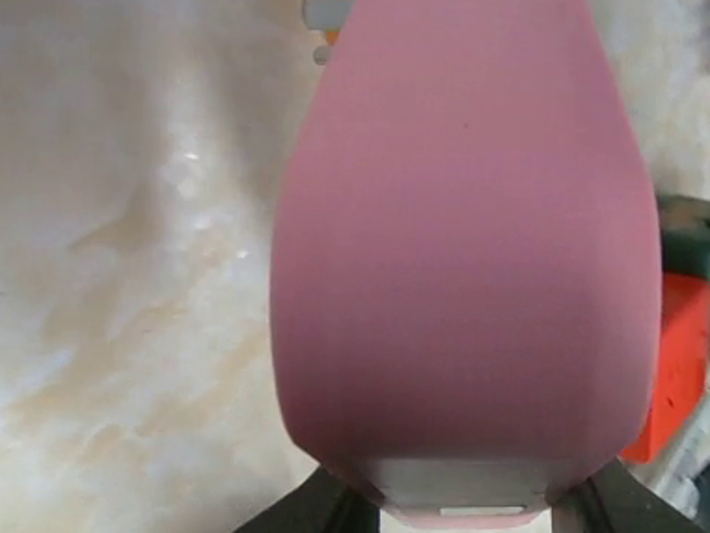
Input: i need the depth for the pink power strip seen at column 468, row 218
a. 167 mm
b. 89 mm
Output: b. 89 mm
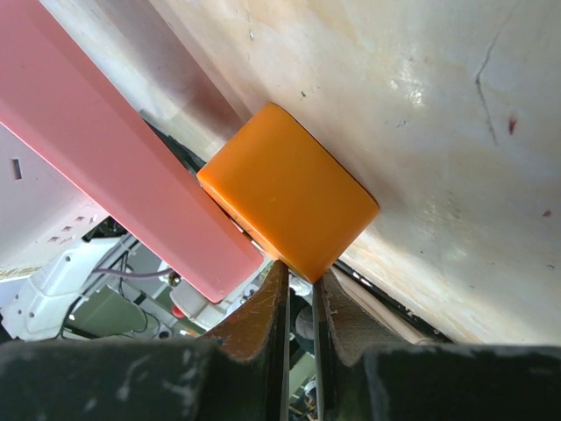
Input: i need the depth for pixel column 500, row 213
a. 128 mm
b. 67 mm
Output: b. 67 mm
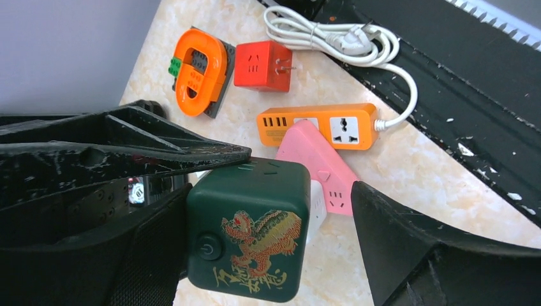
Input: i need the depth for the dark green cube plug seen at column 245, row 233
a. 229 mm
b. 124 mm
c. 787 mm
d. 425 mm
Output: b. 124 mm
